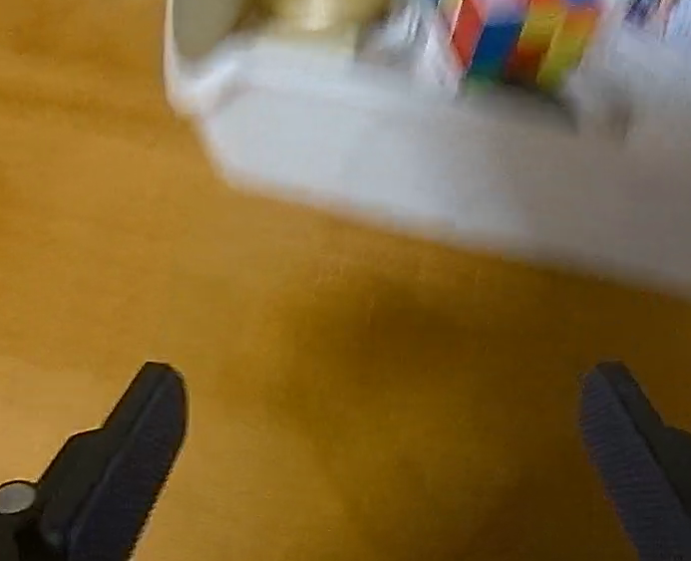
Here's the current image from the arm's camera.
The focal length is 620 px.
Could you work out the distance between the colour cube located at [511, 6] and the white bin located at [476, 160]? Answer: Best guess: 2.9 inches.
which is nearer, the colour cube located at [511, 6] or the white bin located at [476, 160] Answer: the white bin
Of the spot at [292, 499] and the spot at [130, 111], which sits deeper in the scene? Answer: The spot at [130, 111] is deeper.
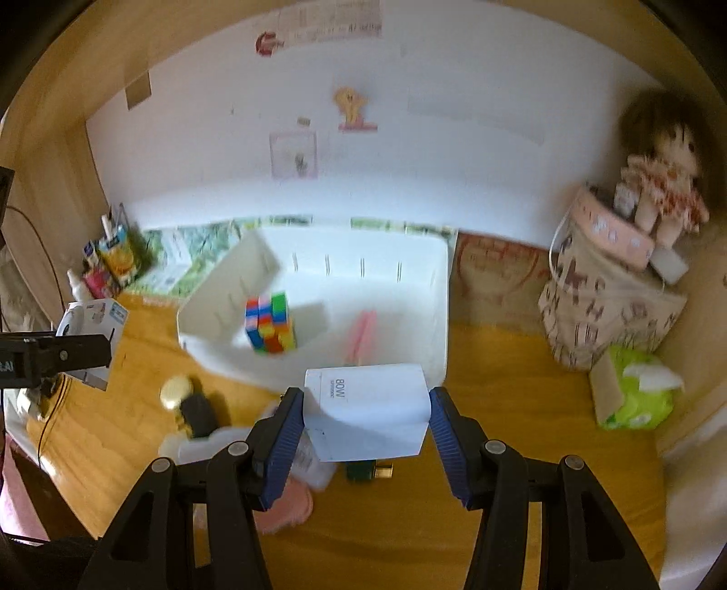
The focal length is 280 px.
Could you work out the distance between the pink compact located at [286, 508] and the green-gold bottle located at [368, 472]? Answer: Best guess: 3.5 inches.
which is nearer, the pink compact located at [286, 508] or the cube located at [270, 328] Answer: the pink compact
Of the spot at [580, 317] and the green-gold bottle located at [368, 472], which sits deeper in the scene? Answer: The spot at [580, 317] is deeper.
